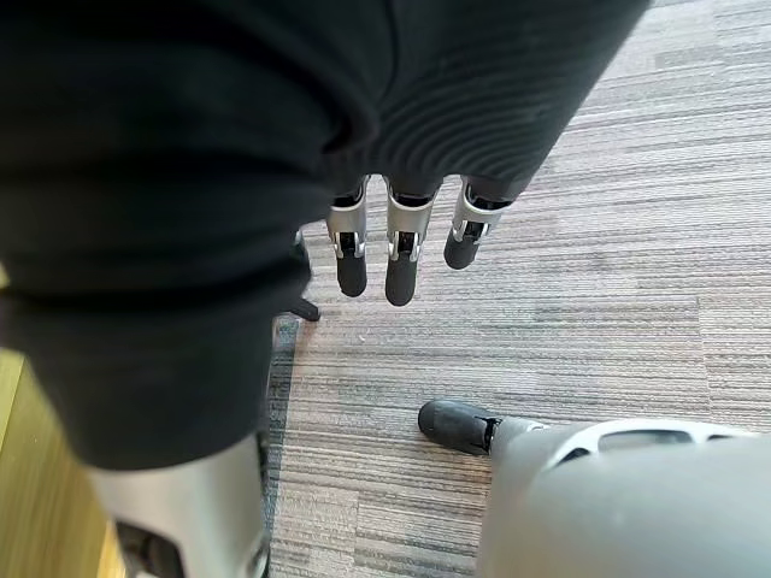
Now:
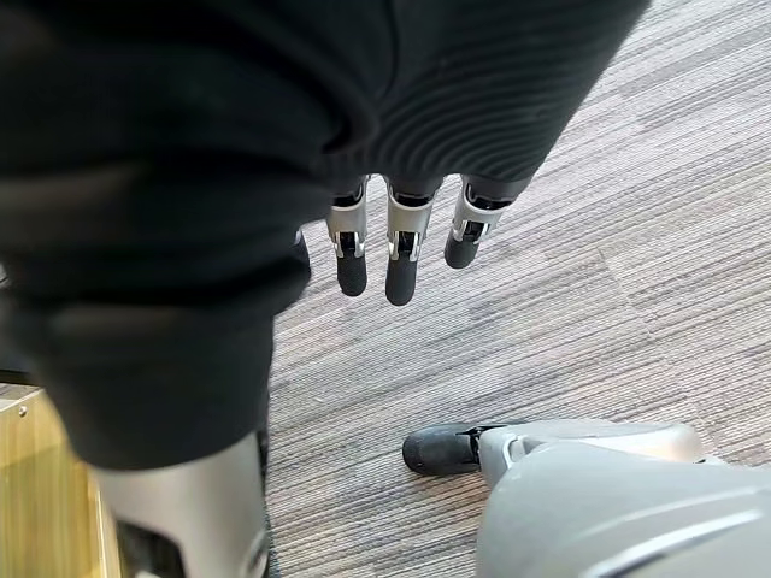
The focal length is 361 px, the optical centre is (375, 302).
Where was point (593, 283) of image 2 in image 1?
[674, 330]
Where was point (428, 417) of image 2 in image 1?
[454, 392]
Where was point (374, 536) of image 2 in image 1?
[367, 471]
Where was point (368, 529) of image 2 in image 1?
[364, 463]
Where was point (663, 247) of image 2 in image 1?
[766, 321]
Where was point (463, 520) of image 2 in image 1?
[450, 492]
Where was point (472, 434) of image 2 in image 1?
[491, 422]
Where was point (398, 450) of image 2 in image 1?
[415, 410]
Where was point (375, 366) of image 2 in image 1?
[421, 328]
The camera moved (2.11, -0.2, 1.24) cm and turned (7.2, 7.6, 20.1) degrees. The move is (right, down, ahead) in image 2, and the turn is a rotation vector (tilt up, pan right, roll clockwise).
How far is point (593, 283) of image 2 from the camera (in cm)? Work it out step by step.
In image 1: (674, 330)
Lens distortion: small
Without the rotation = (674, 330) rotated by (-7.2, -7.6, -20.1) degrees = (601, 283)
Shift in x = 601 - 593 = 8 px, too small to triangulate
Estimated depth ~ 49.6 cm
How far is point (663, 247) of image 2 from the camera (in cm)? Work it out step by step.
In image 1: (766, 321)
Lens distortion: too large to triangulate
Estimated depth ~ 48.2 cm
